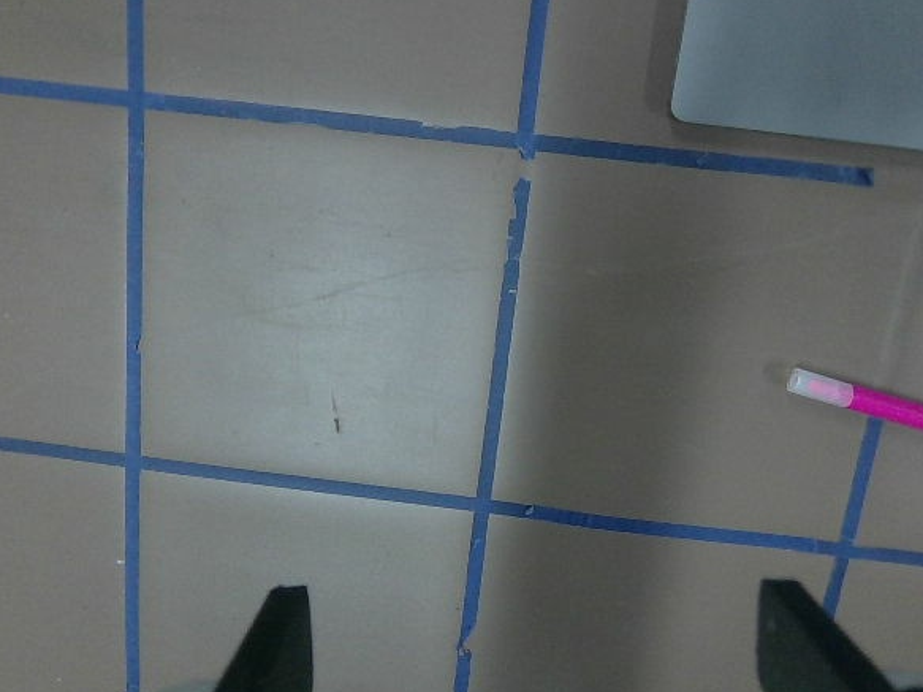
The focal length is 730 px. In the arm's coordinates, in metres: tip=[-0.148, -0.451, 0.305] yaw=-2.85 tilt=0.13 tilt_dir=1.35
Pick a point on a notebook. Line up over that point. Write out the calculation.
Notebook: pixel (833, 30)
Spot straight below the gripper: (524, 317)
Error right in the image ≈ 0.171 m
Error up in the image ≈ 0.165 m
Image right, in the arm's axes = (cos(yaw), sin(yaw)) = (cos(-2.85), sin(-2.85)) = (-0.958, -0.287)
Image up, in the arm's axes = (-sin(yaw), cos(yaw)) = (0.287, -0.958)
Move = error right × image right + error up × image up = 0.171 × (-0.958, -0.287) + 0.165 × (0.287, -0.958) = (-0.116, -0.207) m
Target = tip + move = (-0.148, -0.451) + (-0.116, -0.207) = (-0.264, -0.658) m
Length of the move = √((-0.116)² + (-0.207)²) = 0.237 m
Lined up already (within 0.02 m)? 0.237 ≥ 0.02, so no
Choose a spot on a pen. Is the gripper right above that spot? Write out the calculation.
Pen: pixel (879, 404)
Spot straight below the gripper: (524, 317)
Error right in the image ≈ 0.217 m
Error up in the image ≈ -0.052 m
Image right, in the arm's axes = (cos(yaw), sin(yaw)) = (cos(-2.85), sin(-2.85)) = (-0.958, -0.287)
Image up, in the arm's axes = (-sin(yaw), cos(yaw)) = (0.287, -0.958)
Move = error right × image right + error up × image up = 0.217 × (-0.958, -0.287) + (-0.052) × (0.287, -0.958) = (-0.223, -0.012) m
Target = tip + move = (-0.148, -0.451) + (-0.223, -0.012) = (-0.371, -0.463) m
Length of the move = √((-0.223)² + (-0.012)²) = 0.223 m
Lined up (within 0.02 m)? 0.223 ≥ 0.02, so no
